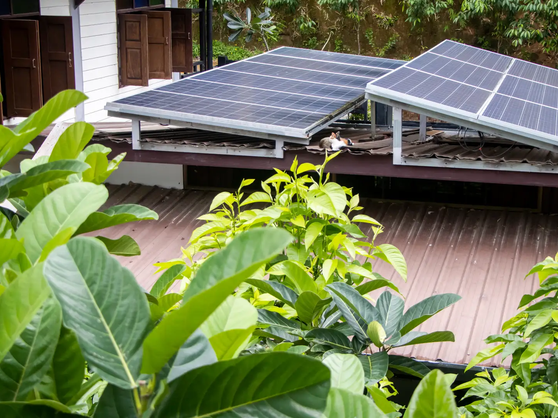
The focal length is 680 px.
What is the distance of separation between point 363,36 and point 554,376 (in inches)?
1041

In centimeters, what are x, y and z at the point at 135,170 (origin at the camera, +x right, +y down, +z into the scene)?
(-210, -56, 992)

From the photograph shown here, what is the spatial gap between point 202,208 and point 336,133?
2.05 metres

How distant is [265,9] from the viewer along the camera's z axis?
25.5 metres

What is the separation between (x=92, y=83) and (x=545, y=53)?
745 inches

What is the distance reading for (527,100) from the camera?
8619mm

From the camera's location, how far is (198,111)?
815 cm

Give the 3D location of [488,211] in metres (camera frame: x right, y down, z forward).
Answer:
(2.75, 0.04, 8.85)

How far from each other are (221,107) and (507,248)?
382cm

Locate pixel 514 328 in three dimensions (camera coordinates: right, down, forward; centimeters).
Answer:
(109, 55, 311)

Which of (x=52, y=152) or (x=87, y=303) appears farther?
(x=52, y=152)

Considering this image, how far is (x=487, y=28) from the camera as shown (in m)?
25.3

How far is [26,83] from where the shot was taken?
28.9ft

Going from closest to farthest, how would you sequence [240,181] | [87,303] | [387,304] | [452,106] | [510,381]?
[87,303] < [387,304] < [510,381] < [452,106] < [240,181]

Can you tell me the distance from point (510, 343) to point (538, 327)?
0.48 feet

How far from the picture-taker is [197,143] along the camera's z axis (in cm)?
826

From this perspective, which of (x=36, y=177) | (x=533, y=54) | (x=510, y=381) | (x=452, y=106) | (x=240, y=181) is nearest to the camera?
(x=36, y=177)

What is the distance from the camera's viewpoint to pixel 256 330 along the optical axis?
7.17ft

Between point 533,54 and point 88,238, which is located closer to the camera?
point 88,238

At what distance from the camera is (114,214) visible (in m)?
1.47

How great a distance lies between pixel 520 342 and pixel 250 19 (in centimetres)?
2364

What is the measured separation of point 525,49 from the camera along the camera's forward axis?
81.9 ft

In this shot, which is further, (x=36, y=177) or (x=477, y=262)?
(x=477, y=262)
